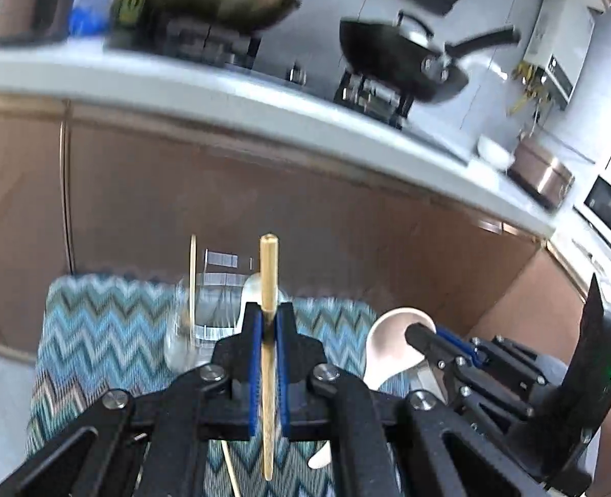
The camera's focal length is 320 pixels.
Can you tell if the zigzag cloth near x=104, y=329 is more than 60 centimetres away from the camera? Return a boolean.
False

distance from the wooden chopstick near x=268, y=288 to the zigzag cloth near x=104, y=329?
Approximately 38.7 centimetres.

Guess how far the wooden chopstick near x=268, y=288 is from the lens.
Approximately 11.8 centimetres.

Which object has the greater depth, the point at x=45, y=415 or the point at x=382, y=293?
The point at x=382, y=293.

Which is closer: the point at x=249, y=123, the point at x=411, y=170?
The point at x=249, y=123.

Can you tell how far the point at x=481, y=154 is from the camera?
Approximately 109.7 centimetres.

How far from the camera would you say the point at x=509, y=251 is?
Approximately 73.0 centimetres.

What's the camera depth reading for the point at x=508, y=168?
Approximately 116.0 centimetres.

